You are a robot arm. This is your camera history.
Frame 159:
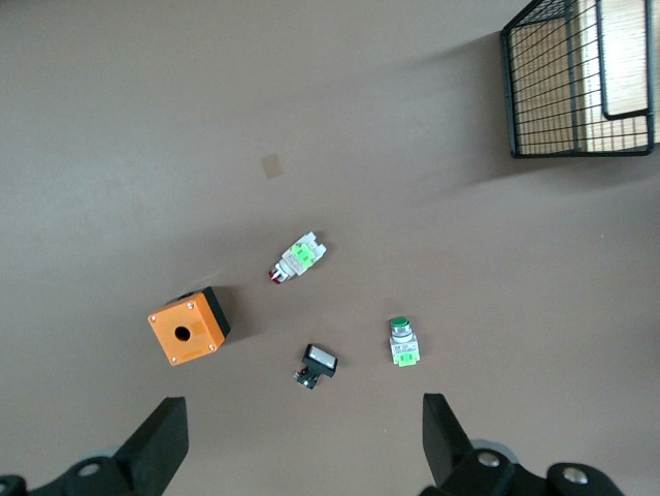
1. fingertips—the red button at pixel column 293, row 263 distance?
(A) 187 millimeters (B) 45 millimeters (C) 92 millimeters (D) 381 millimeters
D
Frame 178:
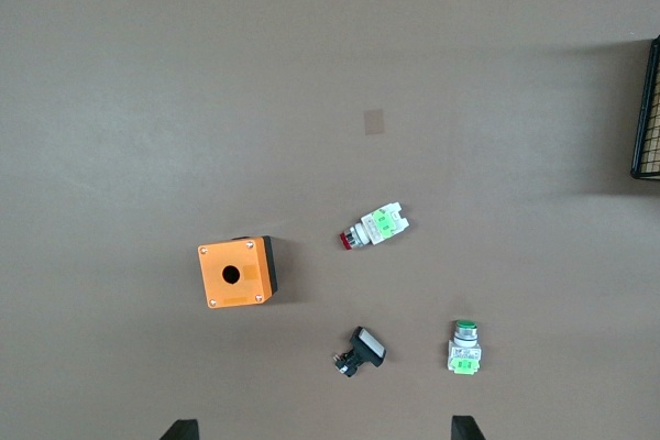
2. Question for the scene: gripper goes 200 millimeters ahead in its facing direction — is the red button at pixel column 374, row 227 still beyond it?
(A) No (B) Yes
B
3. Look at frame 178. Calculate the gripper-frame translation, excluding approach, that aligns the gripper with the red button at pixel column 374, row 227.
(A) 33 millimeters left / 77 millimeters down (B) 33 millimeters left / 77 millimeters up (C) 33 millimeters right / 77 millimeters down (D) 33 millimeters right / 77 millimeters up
D
